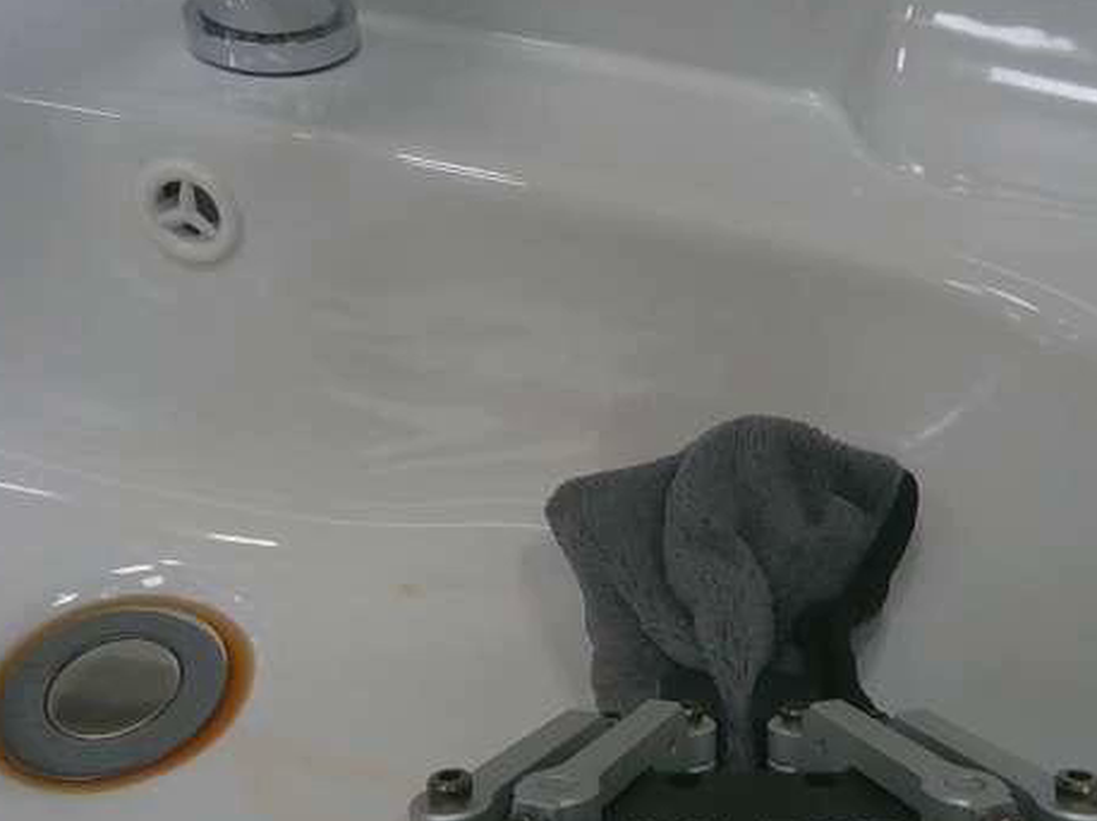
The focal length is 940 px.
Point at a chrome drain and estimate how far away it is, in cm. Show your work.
Location: (123, 685)
Edges: (1, 692), (223, 692)
Apparent size = 223 - 1 = 222 px
Actual size ~ 6.1 cm
Distance from the camera = focal length * actual size / apparent size = 940 * 6.1 / 222 = 25.8 cm
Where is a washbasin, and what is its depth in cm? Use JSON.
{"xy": [516, 264], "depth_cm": 26.1}
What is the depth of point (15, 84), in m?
0.258
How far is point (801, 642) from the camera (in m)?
0.192
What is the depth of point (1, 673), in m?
0.265
